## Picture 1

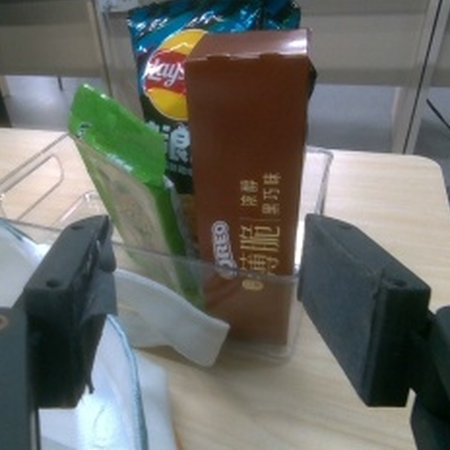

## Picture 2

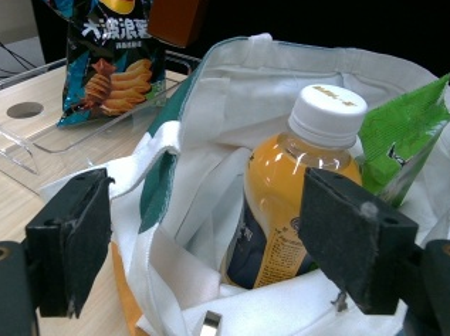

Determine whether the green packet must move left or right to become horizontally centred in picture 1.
Right
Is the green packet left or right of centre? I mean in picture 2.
Right
